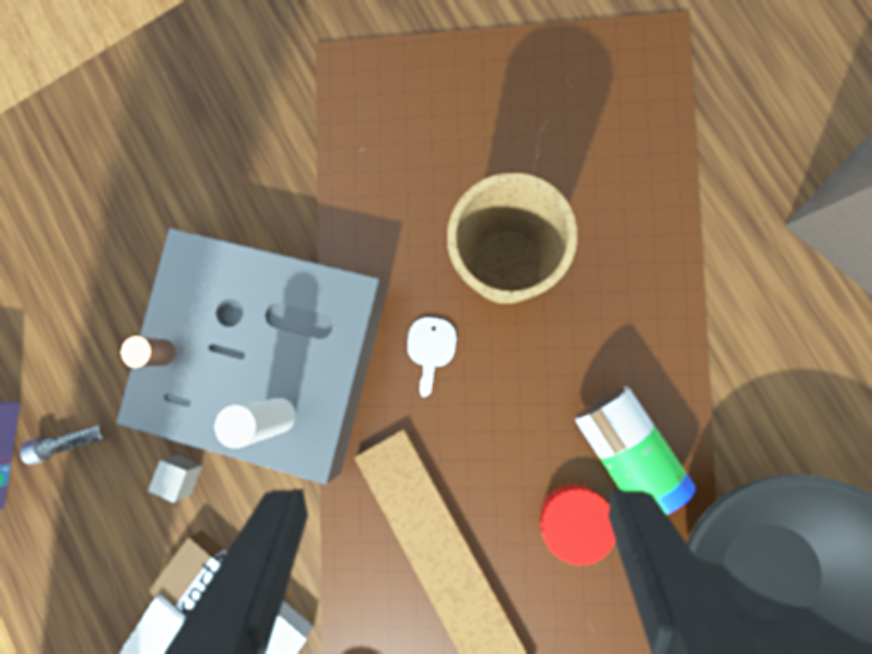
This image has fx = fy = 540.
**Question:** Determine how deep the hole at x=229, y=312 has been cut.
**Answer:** 0.9 centimeters

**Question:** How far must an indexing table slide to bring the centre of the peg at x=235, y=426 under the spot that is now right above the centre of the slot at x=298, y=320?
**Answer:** 5.3 centimeters

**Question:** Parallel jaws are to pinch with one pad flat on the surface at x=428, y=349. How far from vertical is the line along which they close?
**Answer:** 0 degrees

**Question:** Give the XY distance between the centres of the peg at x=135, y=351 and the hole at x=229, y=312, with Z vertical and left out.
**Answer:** 4.5 centimeters

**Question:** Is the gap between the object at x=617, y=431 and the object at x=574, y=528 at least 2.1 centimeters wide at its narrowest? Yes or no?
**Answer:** no

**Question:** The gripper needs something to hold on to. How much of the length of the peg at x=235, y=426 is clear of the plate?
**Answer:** 5.1 centimeters

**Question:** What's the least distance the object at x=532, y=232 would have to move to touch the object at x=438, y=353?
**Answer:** 2.6 centimeters

